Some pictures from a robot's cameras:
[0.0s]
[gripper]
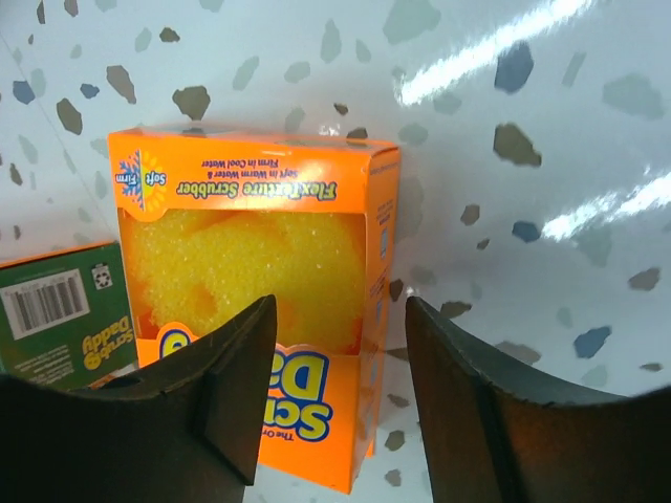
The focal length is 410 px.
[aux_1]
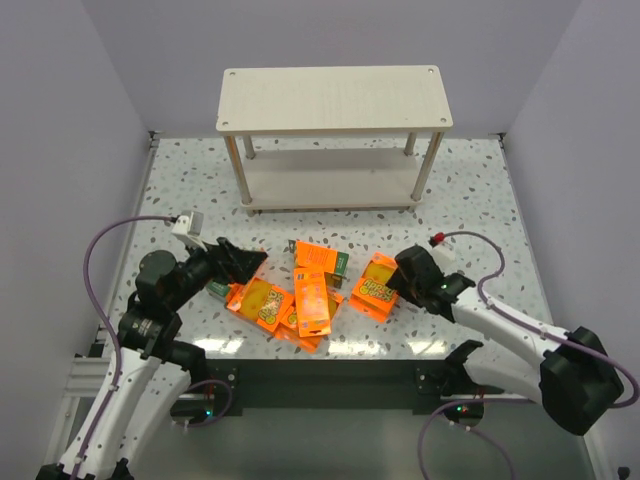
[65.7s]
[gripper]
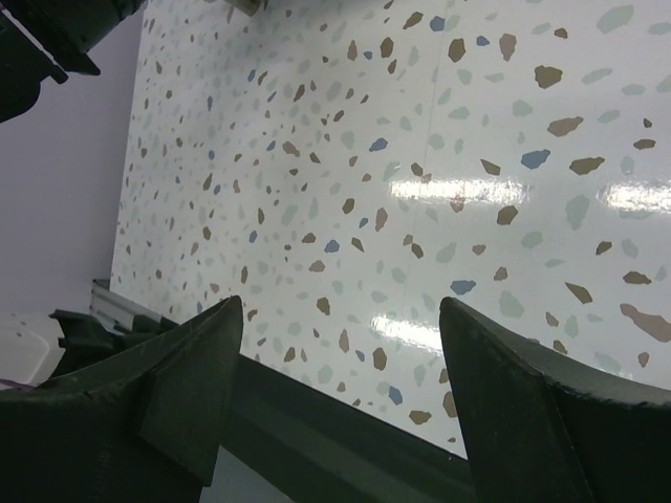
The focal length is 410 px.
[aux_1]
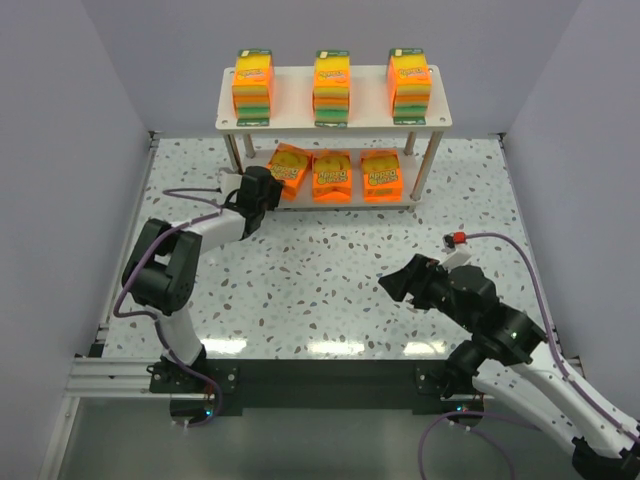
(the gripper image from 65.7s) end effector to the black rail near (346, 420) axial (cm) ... 4
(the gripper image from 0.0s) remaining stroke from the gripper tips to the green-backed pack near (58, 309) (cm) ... 2
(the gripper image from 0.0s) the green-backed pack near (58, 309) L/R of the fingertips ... left
